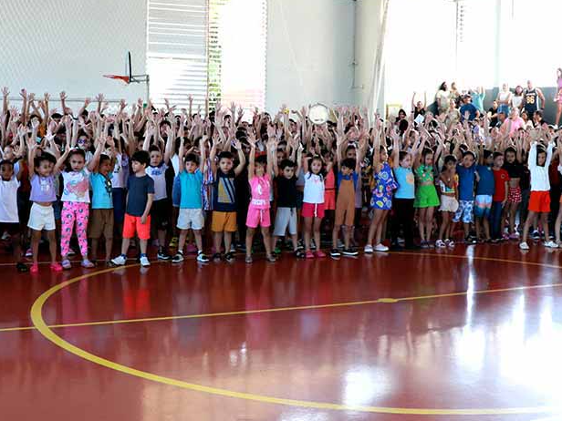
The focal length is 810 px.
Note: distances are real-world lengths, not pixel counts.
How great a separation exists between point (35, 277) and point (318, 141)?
183 inches

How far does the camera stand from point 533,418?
15.4 ft

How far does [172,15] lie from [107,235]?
12697 millimetres

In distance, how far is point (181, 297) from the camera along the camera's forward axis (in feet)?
25.9

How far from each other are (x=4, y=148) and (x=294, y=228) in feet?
12.4

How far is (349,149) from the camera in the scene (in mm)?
11162

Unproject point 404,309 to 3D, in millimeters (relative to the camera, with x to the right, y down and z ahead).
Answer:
(1146, 917, 7573)

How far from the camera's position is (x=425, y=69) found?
24.8 meters

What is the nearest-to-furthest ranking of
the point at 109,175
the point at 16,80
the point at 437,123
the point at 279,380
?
the point at 279,380, the point at 109,175, the point at 437,123, the point at 16,80

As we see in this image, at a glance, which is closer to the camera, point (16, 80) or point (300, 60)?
point (16, 80)

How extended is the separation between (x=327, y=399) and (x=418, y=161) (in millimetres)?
6827

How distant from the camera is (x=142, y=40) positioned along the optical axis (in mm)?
20758

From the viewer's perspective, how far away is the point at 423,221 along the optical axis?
1169 centimetres

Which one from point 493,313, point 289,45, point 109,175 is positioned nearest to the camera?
point 493,313

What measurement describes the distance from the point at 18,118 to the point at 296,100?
13.0 m

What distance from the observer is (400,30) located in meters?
24.5

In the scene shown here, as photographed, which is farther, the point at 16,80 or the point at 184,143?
the point at 16,80

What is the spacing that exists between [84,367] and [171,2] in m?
17.1

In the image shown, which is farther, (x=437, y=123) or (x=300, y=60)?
(x=300, y=60)

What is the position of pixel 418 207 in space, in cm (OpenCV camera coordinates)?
(194, -5, 1152)

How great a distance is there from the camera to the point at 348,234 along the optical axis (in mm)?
10908

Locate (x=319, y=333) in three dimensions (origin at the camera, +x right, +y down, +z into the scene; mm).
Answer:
(313, 999, 6597)

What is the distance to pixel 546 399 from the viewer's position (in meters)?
5.06
